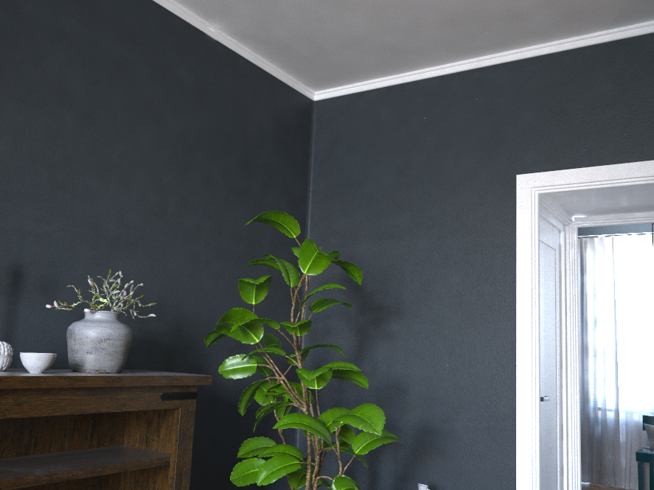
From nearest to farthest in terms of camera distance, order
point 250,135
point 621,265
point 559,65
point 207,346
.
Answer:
1. point 207,346
2. point 559,65
3. point 250,135
4. point 621,265

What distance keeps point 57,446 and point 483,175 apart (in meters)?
2.51

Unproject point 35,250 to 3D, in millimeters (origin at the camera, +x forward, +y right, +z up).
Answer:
(2594, -1160, -21)

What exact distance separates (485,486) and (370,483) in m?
0.67

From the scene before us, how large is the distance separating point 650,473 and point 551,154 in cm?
492

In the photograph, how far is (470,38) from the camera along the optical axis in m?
3.55

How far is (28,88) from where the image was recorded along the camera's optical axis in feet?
8.54

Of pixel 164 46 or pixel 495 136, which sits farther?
pixel 495 136

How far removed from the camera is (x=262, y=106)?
390 cm

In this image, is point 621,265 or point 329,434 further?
point 621,265

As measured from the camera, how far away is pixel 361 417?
7.81 ft

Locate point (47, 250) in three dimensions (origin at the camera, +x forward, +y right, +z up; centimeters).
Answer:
(264, -113, -2)

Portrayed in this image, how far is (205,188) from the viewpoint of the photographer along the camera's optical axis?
3.44m

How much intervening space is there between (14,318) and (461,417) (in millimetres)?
2254

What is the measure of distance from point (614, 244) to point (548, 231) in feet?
13.4

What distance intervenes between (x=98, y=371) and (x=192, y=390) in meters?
0.42

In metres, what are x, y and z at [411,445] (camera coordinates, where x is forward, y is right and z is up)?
(3.62, 0.47, -1.11)

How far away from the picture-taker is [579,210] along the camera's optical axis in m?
4.04

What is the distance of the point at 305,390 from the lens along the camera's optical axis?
2785mm

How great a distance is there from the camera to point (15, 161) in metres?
2.54

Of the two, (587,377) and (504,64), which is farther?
(587,377)

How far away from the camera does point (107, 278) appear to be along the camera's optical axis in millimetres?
2623

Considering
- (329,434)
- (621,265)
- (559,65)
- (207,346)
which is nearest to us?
(329,434)
